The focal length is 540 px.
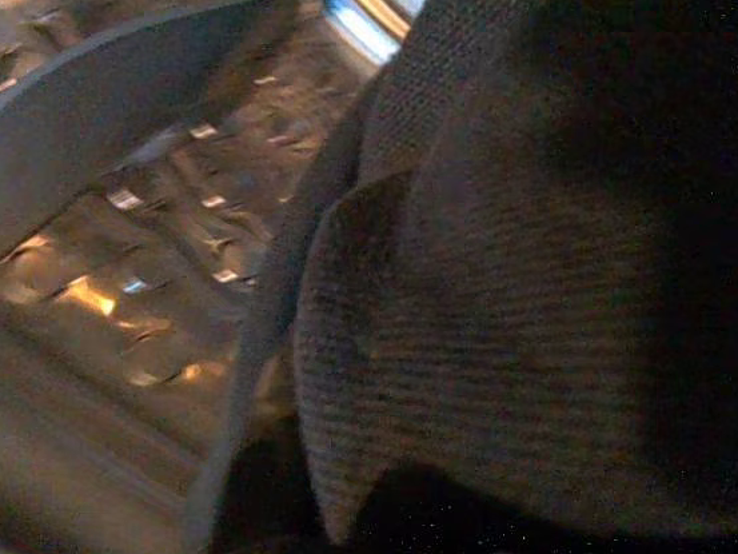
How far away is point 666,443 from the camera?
59 mm

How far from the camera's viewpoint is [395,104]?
7.7 cm

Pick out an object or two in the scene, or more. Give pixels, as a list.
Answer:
- dark knit cloth (539, 282)
- drum (127, 254)

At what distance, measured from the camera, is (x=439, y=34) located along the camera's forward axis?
0.075 meters

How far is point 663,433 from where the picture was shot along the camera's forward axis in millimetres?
59

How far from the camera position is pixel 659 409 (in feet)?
0.193
